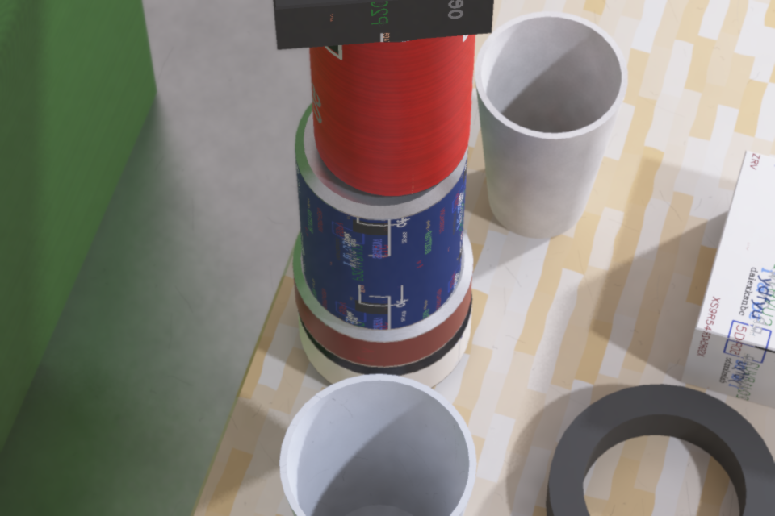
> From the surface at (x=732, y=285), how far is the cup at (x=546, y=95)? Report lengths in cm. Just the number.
13.8
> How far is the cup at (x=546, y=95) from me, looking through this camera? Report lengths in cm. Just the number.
110.7
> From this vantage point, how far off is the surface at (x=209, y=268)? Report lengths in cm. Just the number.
195.7
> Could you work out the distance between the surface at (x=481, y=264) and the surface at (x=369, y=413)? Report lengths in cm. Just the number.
16.1
